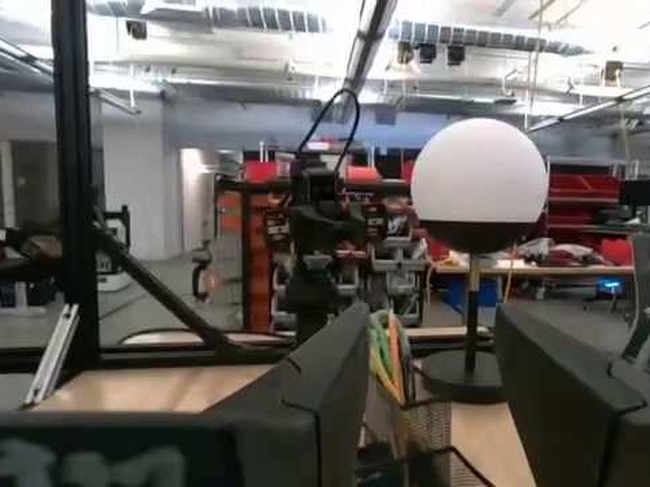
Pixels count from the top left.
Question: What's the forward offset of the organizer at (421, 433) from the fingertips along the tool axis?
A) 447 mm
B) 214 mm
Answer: B)

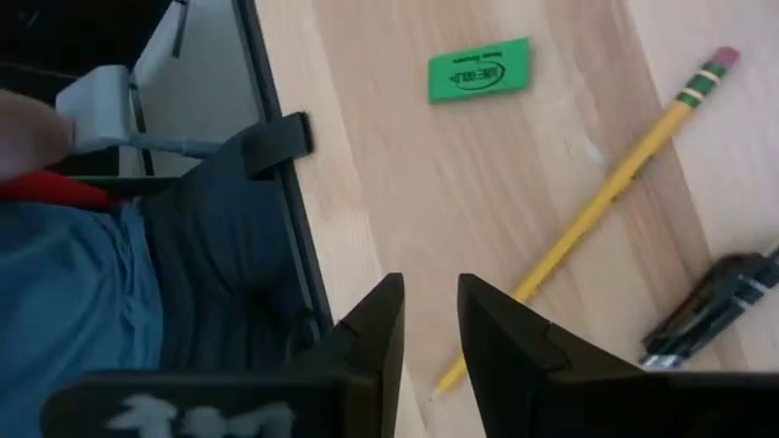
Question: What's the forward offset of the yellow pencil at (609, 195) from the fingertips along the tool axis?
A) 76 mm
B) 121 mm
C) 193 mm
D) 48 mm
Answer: D)

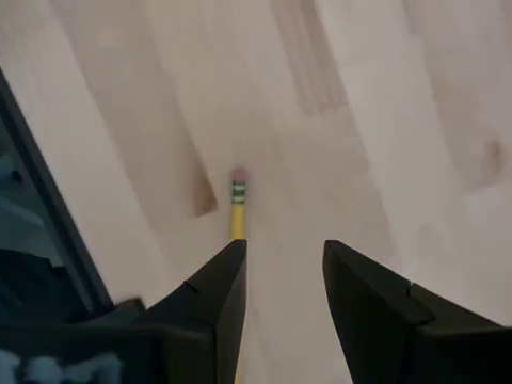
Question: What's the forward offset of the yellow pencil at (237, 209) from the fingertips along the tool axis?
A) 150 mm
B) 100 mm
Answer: B)

